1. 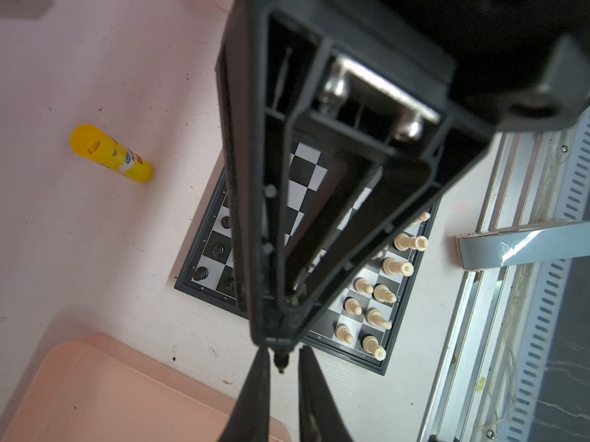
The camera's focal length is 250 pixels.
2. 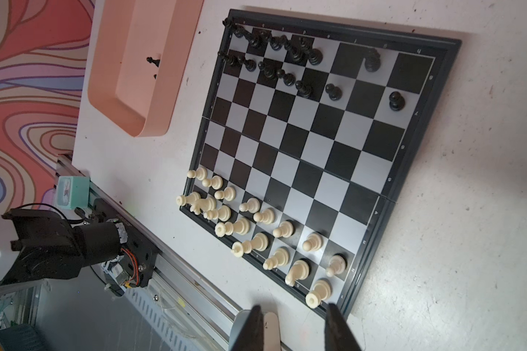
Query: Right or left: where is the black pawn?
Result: right
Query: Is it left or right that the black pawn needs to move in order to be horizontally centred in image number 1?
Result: right
